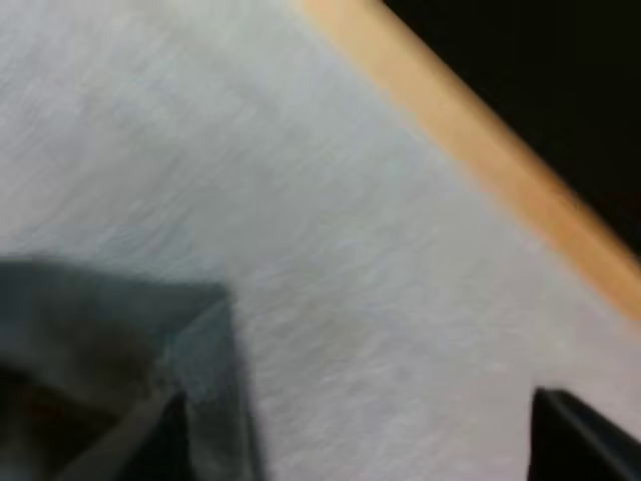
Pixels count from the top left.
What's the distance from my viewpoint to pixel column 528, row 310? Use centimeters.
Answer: 38.6 cm
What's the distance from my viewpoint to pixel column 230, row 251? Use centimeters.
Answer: 30.9 cm
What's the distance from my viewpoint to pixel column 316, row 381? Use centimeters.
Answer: 30.8 cm
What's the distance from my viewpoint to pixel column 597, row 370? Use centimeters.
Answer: 40.3 cm
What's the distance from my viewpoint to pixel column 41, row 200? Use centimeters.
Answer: 27.9 cm
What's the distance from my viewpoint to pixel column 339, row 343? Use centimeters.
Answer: 31.9 cm
